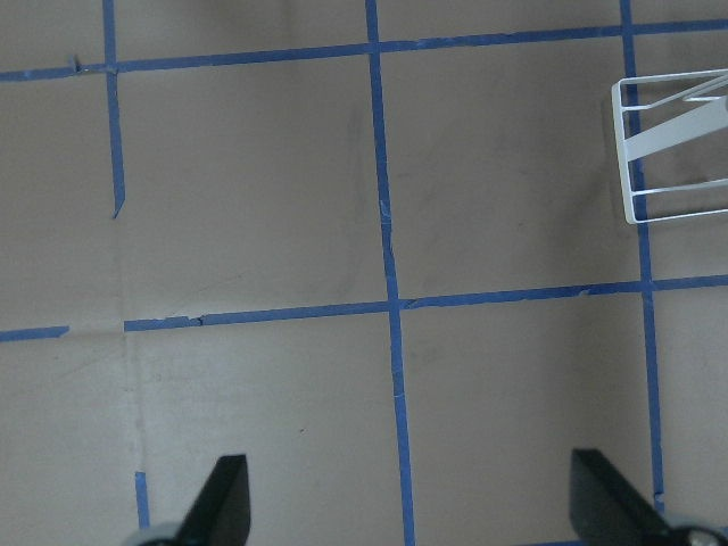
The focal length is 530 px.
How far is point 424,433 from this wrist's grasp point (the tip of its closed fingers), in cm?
35.1

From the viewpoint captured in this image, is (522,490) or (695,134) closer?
(695,134)

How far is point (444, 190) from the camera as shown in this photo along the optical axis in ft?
1.622

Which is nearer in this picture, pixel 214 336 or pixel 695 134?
pixel 695 134

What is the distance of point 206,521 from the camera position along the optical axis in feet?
0.367

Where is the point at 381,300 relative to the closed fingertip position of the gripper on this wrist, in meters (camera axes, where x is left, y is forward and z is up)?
(-0.003, 0.335, 0.032)

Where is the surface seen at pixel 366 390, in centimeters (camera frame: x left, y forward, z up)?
(0.0, 49.5, -11.0)

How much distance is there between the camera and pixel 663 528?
110 mm

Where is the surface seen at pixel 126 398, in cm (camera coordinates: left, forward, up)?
(22.3, 49.3, -11.7)

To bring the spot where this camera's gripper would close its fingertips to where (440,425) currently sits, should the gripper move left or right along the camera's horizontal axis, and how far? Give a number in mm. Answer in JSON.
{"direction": "right", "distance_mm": 58}

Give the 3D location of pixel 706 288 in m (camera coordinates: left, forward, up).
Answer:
(-0.321, 0.497, -0.014)

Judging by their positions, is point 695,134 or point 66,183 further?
point 66,183

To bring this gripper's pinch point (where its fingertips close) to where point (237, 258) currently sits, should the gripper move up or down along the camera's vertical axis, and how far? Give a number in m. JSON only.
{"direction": "up", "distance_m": 0.071}

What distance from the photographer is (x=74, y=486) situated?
0.493 meters

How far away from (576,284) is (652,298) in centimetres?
7.3

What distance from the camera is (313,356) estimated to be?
0.495m

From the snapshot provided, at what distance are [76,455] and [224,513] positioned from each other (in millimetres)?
457

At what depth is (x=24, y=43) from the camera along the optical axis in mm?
490

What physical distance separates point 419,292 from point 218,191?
0.209 m

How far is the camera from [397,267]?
19.47 inches

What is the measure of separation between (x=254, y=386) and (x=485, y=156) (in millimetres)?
304

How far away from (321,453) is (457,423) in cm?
13.1

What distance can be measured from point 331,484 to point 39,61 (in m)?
0.480

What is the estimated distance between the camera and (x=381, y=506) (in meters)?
0.496

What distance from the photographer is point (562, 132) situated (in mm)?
495
